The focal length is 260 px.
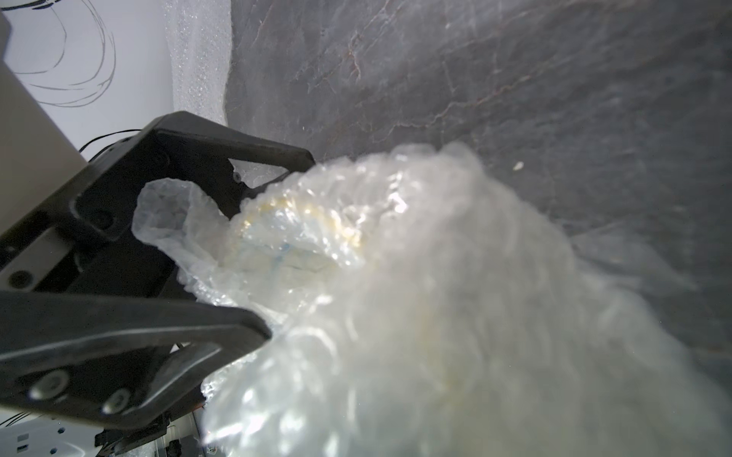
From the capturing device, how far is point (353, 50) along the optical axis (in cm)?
13.5

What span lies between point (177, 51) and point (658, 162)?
22.13 inches

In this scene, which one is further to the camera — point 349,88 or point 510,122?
point 349,88

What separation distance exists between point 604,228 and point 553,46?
0.171ft

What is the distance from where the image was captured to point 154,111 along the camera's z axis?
54.6 centimetres

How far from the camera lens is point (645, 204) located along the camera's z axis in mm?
65

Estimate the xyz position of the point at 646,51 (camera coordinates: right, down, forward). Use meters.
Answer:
(0.071, -0.041, 0.063)

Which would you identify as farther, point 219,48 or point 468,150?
point 219,48

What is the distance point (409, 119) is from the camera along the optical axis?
0.11 m

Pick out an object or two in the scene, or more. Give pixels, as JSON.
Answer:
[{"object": "crumpled bubble wrap", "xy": [435, 297]}]

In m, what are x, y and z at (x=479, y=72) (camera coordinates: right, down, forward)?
(0.043, -0.052, 0.091)

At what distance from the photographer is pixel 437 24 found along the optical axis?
101 millimetres

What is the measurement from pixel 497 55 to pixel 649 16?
35 mm

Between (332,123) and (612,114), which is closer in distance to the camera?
(612,114)

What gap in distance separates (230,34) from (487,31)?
0.856 ft

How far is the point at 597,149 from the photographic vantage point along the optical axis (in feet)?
0.23

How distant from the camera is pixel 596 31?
69 millimetres

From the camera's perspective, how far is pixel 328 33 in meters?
0.15
